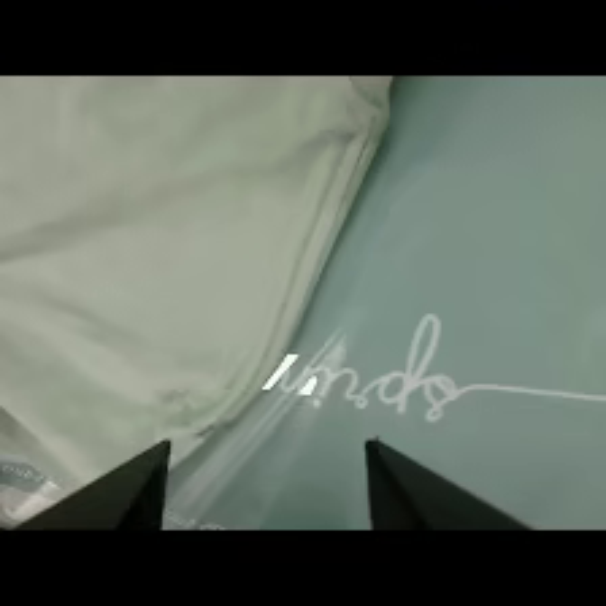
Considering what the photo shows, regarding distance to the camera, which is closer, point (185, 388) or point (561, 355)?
point (561, 355)

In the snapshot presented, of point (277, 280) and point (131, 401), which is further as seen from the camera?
point (131, 401)

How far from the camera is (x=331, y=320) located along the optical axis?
0.771 feet

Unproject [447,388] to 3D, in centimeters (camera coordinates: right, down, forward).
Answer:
(6.7, 1.8, 22.4)

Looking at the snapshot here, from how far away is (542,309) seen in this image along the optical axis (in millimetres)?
194

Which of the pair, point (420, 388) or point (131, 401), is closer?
point (420, 388)

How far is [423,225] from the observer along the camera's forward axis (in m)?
0.201

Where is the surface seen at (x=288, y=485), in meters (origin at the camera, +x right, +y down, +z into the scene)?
(0.012, 0.070, 0.292)

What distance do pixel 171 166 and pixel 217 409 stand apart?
11.3cm

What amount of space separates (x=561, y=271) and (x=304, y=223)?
8.6 centimetres

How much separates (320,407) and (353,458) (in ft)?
0.089

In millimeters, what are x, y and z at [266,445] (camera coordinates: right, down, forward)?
(2, 50, 286)

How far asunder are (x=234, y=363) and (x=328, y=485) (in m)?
0.070

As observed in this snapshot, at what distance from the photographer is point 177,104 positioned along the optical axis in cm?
22.5

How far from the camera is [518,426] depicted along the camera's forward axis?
0.701 ft

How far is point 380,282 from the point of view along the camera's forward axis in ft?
0.711

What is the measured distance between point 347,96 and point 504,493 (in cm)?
15.1

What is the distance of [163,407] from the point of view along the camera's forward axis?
1.022 ft

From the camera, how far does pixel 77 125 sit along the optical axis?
0.252 metres

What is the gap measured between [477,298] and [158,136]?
5.16 inches

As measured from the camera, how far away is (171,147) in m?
0.235
